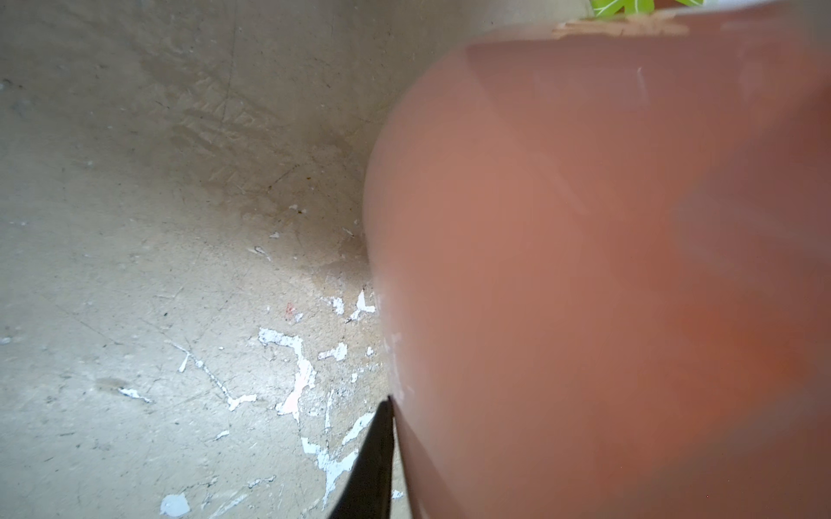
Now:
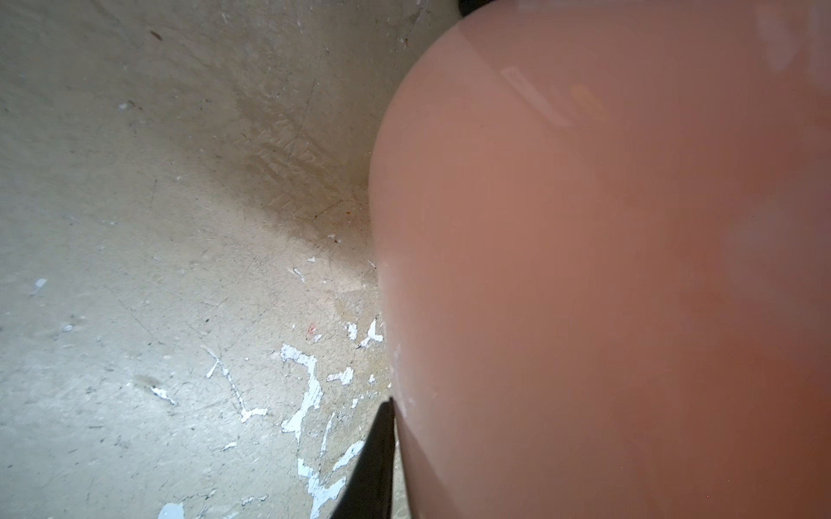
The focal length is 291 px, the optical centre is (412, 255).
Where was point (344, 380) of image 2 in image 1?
[338, 356]
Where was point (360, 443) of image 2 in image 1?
[367, 415]
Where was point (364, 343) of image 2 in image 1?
[354, 316]
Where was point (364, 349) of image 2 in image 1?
[355, 322]
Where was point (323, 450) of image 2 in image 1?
[328, 427]
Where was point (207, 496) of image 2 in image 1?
[208, 484]
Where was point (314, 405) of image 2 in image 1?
[309, 385]
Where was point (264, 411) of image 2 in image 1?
[253, 397]
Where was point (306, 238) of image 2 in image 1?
[262, 212]
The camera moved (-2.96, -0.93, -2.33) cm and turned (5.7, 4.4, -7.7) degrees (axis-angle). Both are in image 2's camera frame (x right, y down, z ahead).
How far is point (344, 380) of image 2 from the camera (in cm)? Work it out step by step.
Same point in image 1: (338, 356)
Lens distortion: small
With the camera's turn undone = (338, 356) rotated by (-5.7, -4.4, 7.7) degrees = (294, 379)
Parallax in x = 294 - 344 = -50 px
Pixels from centre = 294 - 412 = -118 px
Depth = (focal length * move right - pixels from centre * move ahead) / parallax = (291 * (-2.96) - (-118) * (-2.33)) / (-50) = (-861.36 - 274.94) / (-50) = -1136.3 / (-50) = 22.7 cm
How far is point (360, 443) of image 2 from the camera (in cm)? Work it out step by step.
Same point in image 1: (367, 415)
Lens distortion: small, but non-square pixels can throw off triangulation
Depth ≈ 25.6 cm
